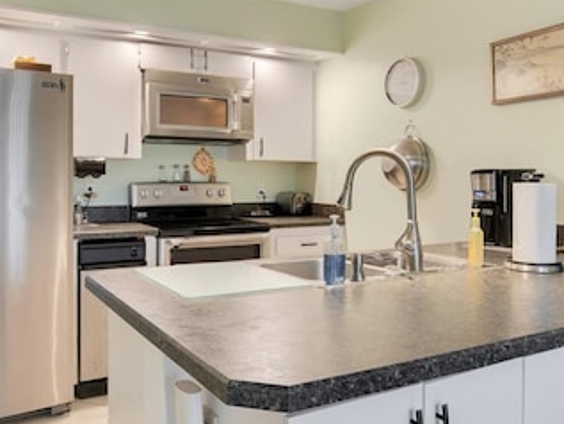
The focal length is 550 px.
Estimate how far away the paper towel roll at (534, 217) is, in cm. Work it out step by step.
Endpoints: (534, 181), (534, 265)
Real span ≈ 28.8 cm
Span in pixels = 265 - 181 = 84 px
Distance = focal length × real span / span in pixels = 550 × 28.8 / 84 = 188.6 cm
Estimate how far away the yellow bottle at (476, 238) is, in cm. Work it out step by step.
Endpoints: (475, 209), (475, 267)
Real span ≈ 21.7 cm
Span in pixels = 267 - 209 = 58 px
Distance = focal length × real span / span in pixels = 550 × 21.7 / 58 = 205.8 cm
